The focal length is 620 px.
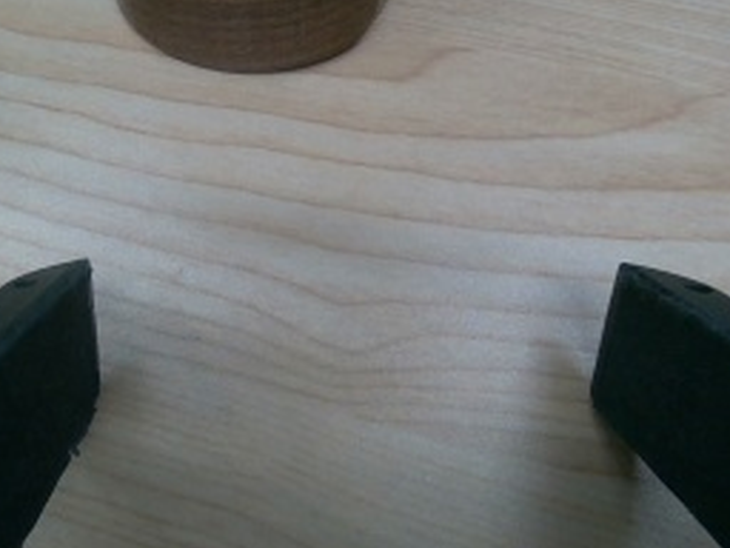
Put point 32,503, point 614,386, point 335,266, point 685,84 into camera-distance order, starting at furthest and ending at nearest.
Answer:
point 685,84, point 335,266, point 614,386, point 32,503

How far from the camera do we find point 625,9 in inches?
5.98

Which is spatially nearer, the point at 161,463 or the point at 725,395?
the point at 725,395

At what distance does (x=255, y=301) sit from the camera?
0.354 ft

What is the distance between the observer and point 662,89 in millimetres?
141

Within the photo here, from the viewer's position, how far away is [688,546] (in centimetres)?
9.8

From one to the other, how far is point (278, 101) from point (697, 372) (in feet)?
0.30

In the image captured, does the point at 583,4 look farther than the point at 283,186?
Yes

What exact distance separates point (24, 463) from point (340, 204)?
72mm

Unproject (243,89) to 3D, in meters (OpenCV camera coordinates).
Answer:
(-0.026, -0.039, 0.130)

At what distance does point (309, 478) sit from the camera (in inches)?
3.76

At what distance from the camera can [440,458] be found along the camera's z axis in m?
0.10

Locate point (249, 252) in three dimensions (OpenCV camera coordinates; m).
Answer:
(-0.021, -0.004, 0.112)

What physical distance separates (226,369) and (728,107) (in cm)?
11.8

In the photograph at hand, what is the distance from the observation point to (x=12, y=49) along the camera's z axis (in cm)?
12.9

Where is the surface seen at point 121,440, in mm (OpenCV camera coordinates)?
(-39, 27, 95)

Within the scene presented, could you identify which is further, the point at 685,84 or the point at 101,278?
the point at 685,84

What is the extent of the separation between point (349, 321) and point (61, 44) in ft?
0.30

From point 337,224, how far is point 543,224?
0.127 feet

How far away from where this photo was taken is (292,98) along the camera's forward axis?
5.12 inches

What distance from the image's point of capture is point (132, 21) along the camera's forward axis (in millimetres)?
132

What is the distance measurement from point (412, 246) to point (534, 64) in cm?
5.6

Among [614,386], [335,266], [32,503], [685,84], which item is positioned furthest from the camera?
[685,84]
